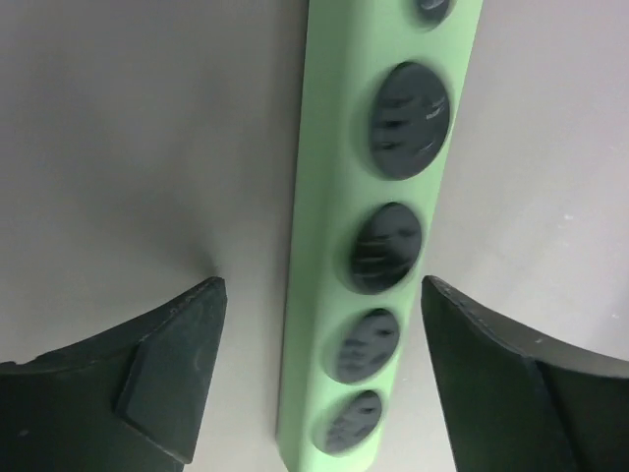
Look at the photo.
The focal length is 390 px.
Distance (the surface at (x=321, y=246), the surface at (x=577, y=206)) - 0.183 metres.
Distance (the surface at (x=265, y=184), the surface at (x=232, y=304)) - 0.053 metres.
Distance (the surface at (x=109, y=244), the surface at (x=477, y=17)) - 0.137 metres.
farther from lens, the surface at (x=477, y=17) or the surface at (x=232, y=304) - The surface at (x=232, y=304).
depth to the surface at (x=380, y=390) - 0.174 metres.
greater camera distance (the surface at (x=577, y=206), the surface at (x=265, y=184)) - The surface at (x=577, y=206).
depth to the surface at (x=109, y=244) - 0.130 metres.
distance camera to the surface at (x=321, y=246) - 0.130 metres.
